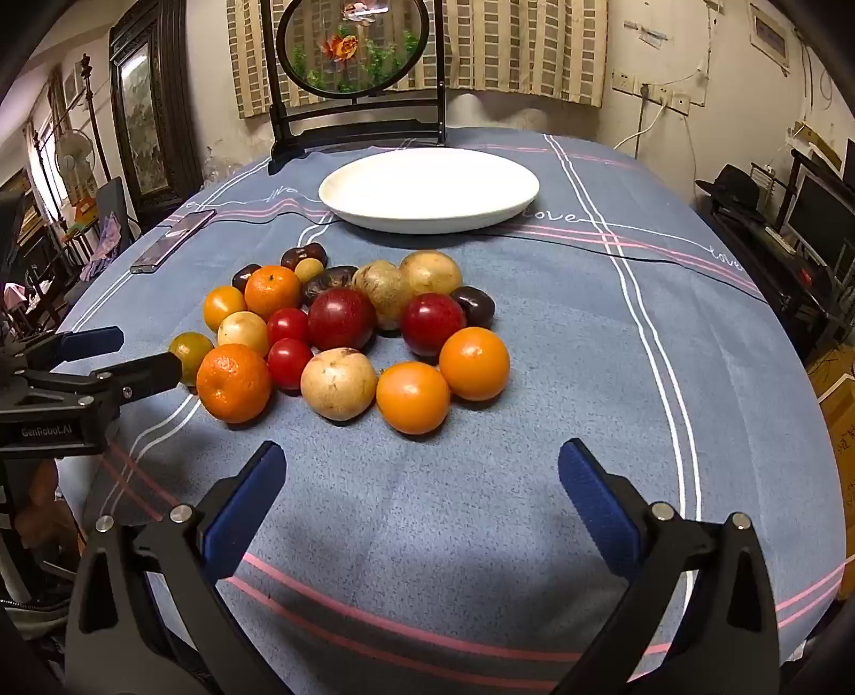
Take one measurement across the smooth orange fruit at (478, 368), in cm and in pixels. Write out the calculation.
True span ≈ 3.7 cm
Edge pixels: (456, 332), (494, 395)
Apparent span = √((494 - 456)² + (395 - 332)²) = 74 px
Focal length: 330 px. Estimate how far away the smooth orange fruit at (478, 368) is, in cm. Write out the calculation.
Depth = focal length · true span / apparent span = 330 · 3.7 / 74 = 16.5 cm
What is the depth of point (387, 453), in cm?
15.7
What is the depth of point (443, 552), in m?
0.121
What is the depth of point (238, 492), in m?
0.073
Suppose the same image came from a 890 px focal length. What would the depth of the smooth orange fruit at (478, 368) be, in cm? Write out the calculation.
Depth = focal length · true span / apparent span = 890 · 3.7 / 74 = 44.5 cm
